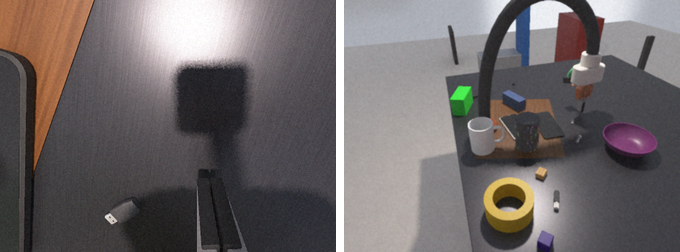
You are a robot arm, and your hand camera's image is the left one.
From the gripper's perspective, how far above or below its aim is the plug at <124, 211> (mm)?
22 millimeters down
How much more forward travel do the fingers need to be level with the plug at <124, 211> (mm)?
13 millimeters
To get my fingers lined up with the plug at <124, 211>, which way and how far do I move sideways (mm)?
54 millimeters to the left
